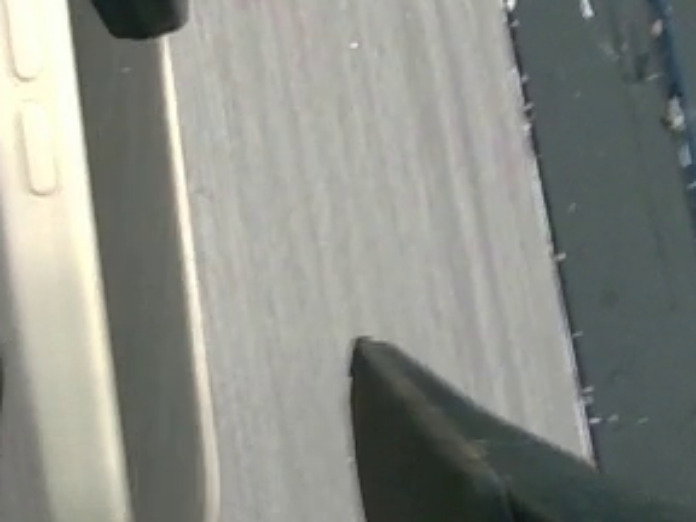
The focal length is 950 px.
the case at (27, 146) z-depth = 4.3in
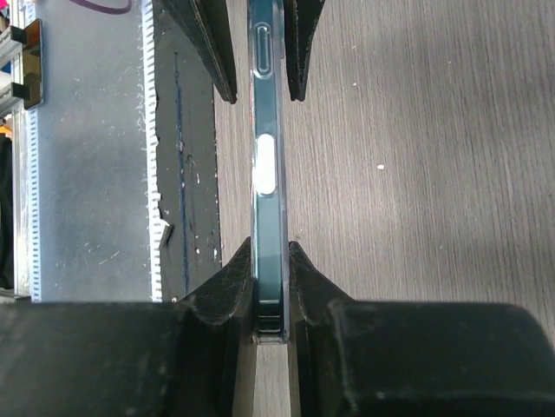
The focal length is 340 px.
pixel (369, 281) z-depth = 11.7in
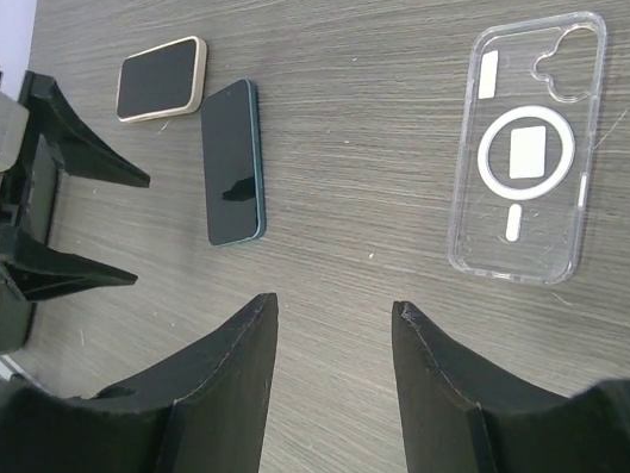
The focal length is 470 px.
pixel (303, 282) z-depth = 14.8in
